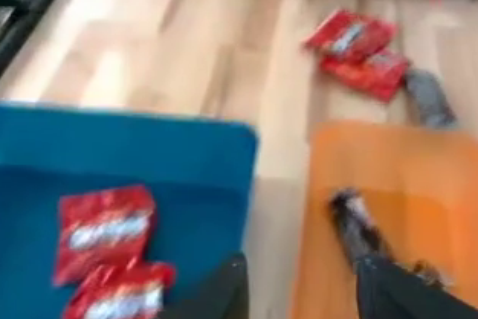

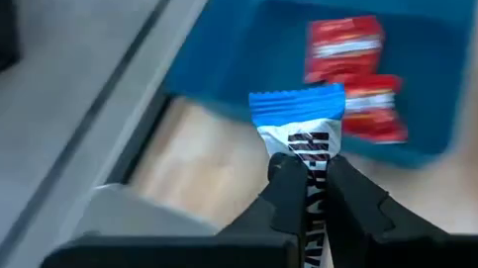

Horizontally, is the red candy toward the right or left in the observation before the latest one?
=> left
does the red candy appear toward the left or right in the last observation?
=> right
